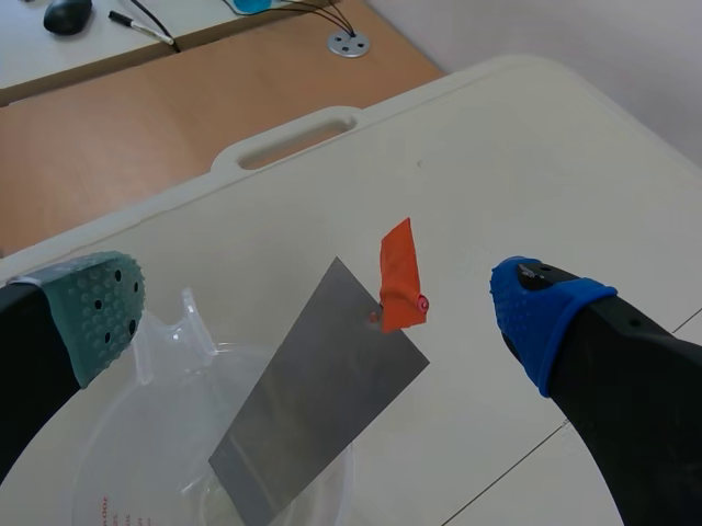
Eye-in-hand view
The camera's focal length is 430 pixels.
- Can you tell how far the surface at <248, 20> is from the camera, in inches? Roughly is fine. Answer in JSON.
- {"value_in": 30}
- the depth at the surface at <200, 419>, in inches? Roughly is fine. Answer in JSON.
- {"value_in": 9}
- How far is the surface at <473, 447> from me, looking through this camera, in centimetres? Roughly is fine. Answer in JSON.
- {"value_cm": 23}
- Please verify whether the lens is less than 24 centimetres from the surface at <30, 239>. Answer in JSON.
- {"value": false}
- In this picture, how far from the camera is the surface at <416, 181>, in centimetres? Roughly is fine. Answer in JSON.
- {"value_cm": 32}
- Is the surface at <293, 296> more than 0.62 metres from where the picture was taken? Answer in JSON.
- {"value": false}
